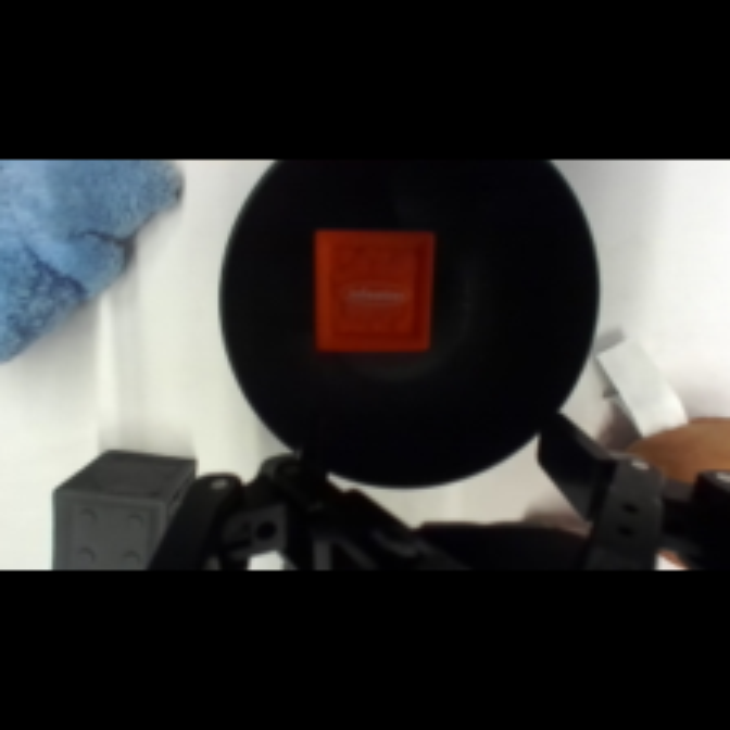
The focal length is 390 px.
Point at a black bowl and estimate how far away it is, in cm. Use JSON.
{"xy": [516, 304], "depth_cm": 23.0}
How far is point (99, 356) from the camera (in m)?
0.24
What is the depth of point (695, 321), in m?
0.26
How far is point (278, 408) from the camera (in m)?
0.19
